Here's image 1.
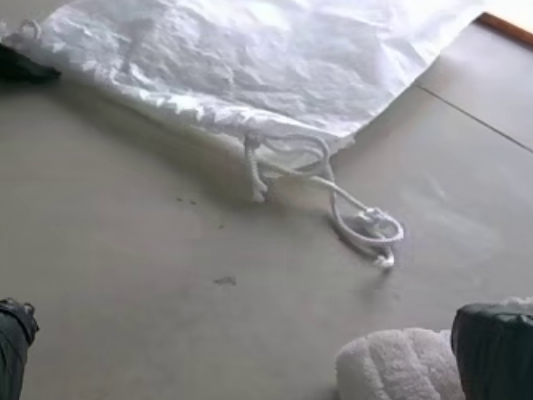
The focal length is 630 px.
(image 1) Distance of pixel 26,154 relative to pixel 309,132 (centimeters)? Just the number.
12.5
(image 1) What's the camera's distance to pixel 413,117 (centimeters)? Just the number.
34.6
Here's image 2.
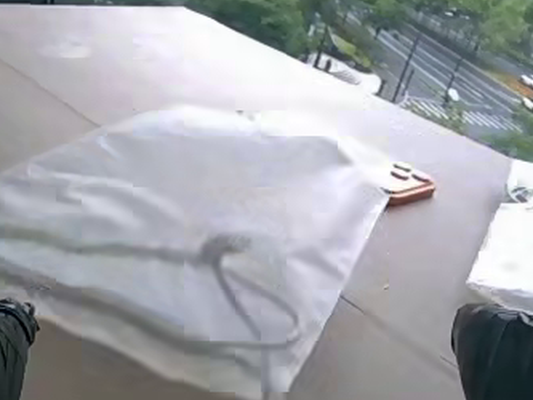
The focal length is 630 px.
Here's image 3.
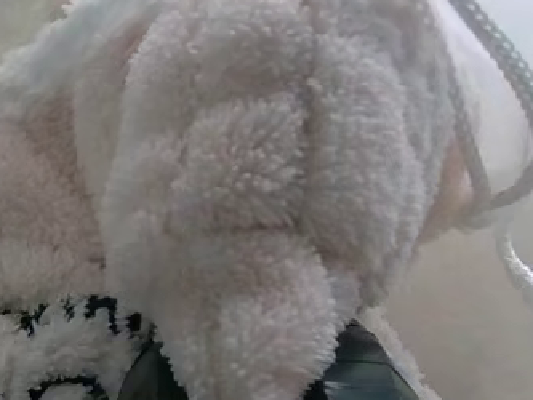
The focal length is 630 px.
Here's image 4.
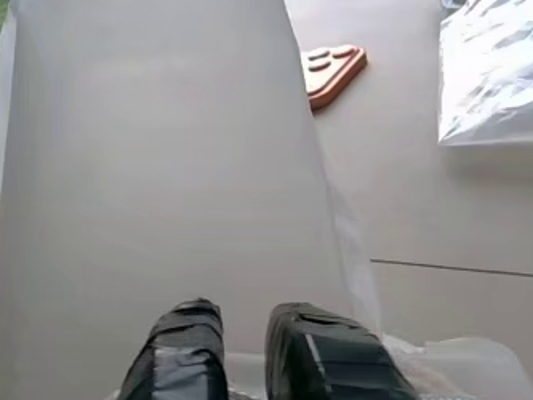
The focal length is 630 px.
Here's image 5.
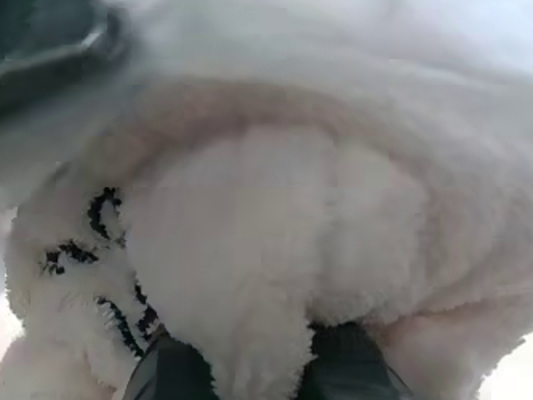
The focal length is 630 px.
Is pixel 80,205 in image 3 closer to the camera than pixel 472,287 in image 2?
Yes.
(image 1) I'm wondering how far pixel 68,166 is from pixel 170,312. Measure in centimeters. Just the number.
9.5
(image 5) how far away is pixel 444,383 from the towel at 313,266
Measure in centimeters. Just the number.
2.6
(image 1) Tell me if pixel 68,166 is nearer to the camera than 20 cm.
No.
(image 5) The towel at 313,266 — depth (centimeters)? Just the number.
7.0
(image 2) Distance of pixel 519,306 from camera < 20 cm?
No.
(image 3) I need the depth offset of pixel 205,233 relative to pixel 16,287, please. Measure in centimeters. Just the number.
-2.6
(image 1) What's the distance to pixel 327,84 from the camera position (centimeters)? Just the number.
32.3
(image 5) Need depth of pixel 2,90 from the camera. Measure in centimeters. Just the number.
8.2
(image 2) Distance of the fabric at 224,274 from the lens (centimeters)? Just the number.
30.7
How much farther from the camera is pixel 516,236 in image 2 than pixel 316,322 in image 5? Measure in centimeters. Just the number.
32.8
